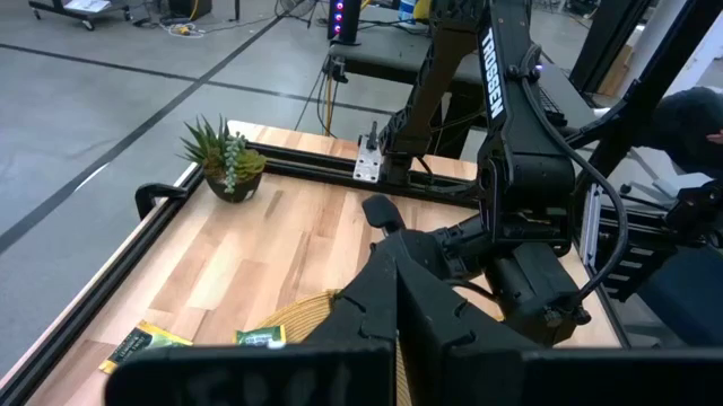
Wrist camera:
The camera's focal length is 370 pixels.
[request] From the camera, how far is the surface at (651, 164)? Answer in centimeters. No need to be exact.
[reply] about 266 cm
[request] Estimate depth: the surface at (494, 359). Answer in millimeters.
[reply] about 44 mm
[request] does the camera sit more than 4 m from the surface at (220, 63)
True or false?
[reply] false
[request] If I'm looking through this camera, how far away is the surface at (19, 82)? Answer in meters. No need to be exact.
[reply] about 2.59 m
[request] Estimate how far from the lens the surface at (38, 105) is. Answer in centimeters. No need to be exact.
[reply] about 240 cm
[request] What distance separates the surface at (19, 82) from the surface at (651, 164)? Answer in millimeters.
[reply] about 4609 mm
